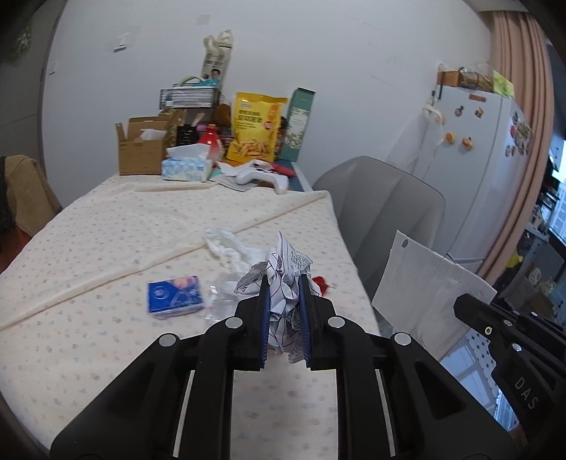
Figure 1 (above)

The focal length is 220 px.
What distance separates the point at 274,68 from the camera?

84.1 cm.

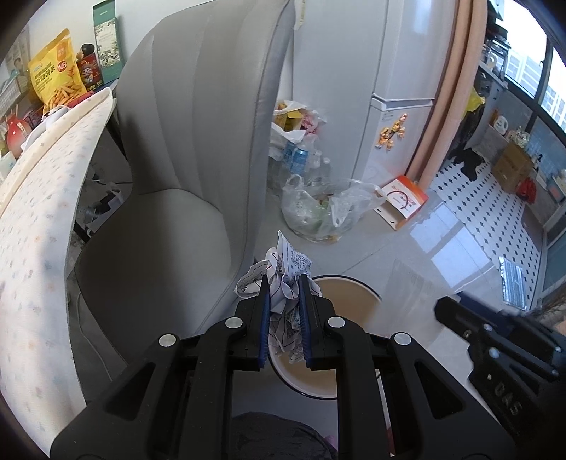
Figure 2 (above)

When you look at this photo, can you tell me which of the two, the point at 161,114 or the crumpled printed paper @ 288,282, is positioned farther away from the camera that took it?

The point at 161,114.

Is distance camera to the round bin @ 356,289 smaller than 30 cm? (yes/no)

No.

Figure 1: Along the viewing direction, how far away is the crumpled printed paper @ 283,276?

11.2 cm.

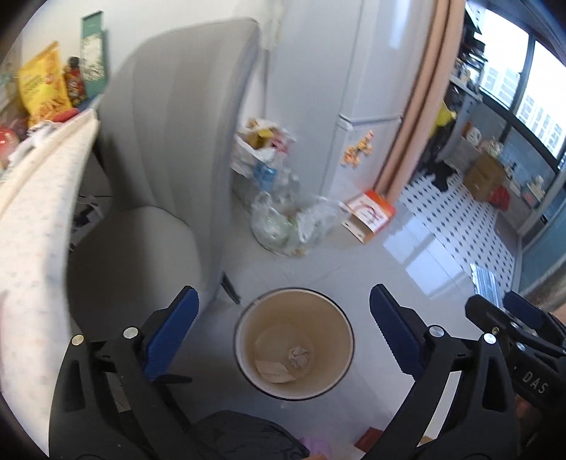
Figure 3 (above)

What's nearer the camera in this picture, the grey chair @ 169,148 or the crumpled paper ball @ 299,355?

The grey chair.

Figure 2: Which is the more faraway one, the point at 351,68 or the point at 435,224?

The point at 435,224.

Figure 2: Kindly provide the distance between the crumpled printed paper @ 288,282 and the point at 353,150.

83.8 cm.

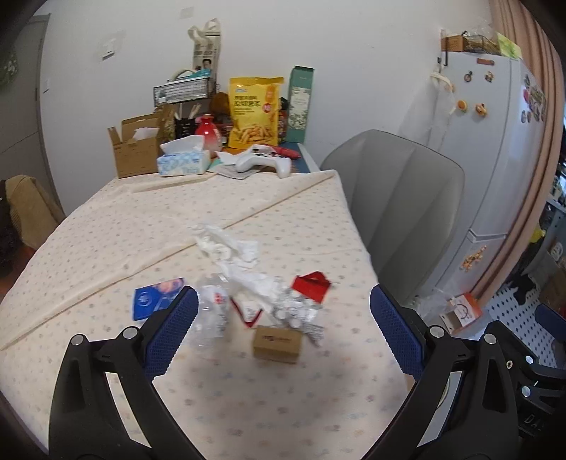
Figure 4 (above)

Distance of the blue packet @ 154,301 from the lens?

21.5 cm.

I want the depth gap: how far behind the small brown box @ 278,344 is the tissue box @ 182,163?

34.4 cm.

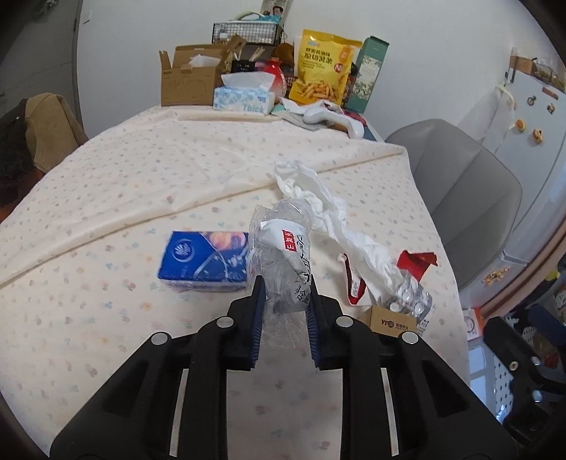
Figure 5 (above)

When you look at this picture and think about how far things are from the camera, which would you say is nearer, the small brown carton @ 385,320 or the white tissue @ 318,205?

The small brown carton.

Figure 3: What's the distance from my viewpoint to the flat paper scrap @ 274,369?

52.8 cm.

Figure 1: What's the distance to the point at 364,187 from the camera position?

70.9 cm.

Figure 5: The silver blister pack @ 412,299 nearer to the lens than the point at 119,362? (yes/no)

No.

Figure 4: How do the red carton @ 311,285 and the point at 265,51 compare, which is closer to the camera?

The red carton @ 311,285.

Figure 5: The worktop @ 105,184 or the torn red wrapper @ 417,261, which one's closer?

The torn red wrapper.

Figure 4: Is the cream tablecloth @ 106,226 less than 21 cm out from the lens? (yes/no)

No.

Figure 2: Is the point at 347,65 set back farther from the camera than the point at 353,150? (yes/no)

No.

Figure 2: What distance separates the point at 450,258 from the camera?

89.6 cm.

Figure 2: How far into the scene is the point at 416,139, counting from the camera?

88.8 cm.

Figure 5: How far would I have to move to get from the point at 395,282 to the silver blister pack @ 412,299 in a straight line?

2.1 cm.

